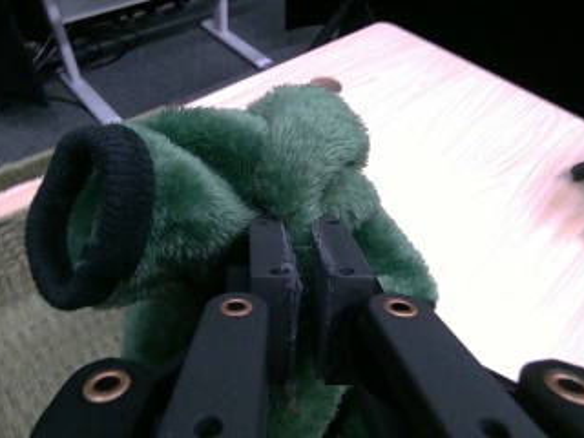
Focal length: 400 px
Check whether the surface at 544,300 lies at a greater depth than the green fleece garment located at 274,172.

Yes

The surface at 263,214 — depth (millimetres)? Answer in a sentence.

The z-distance from the camera to the surface at 263,214 is 110 mm.

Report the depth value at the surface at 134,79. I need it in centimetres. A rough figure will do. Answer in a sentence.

Seen from the camera, the surface at 134,79 lies at a depth of 169 cm.

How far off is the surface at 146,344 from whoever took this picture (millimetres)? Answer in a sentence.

Relative to the camera, the surface at 146,344 sits at a depth of 110 mm.

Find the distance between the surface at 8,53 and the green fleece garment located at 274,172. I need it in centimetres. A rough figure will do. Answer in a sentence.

The Euclidean distance from the surface at 8,53 to the green fleece garment located at 274,172 measures 147 cm.

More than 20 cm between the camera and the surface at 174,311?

No

